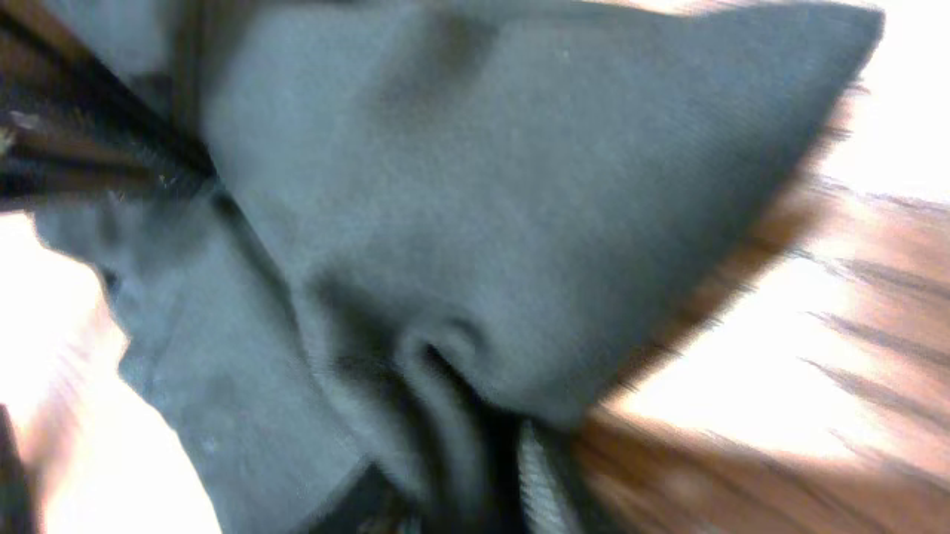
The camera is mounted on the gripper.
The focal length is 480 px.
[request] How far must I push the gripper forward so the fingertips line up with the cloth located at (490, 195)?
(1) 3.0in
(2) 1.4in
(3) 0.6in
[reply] 2
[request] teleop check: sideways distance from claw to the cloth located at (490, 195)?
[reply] 0.2in right
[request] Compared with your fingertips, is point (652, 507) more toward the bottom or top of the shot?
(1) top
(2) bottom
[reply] 2
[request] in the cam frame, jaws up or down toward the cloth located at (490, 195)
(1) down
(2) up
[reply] 2
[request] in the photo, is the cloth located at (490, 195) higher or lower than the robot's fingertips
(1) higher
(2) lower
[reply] 1
